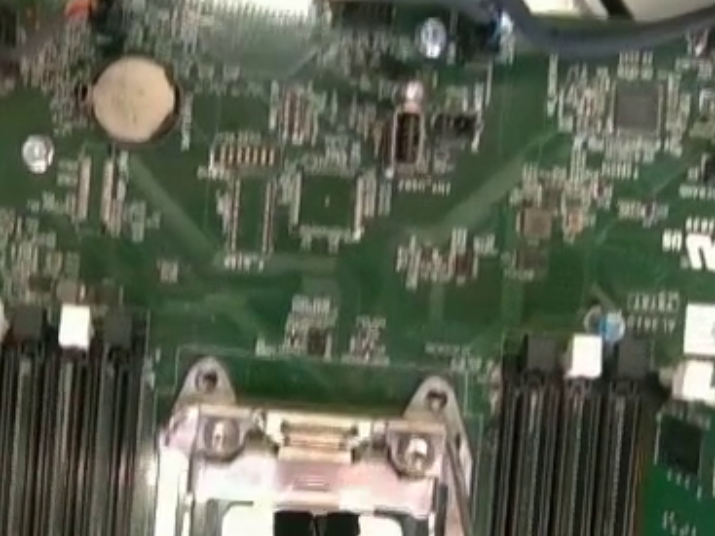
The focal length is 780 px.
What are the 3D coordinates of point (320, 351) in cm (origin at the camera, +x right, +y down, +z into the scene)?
(-0.9, 2.0, 19.0)

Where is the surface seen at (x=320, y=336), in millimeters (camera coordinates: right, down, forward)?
(-9, 17, 190)

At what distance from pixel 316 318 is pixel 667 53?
0.355ft

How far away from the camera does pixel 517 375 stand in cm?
19.1

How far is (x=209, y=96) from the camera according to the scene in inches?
7.33

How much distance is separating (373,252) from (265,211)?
2.8 centimetres

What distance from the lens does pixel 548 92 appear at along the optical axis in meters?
0.194

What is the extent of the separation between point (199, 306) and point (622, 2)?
0.426 ft

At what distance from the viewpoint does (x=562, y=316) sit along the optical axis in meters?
0.196

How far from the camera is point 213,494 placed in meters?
0.181

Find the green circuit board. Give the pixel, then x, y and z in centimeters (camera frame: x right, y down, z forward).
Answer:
[295, 215], at (-1.5, -1.3, 18.9)

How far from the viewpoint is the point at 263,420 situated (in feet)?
0.603

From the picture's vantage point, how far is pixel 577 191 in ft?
0.641

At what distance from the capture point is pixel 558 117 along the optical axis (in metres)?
0.195

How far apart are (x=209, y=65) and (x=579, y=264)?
0.103m
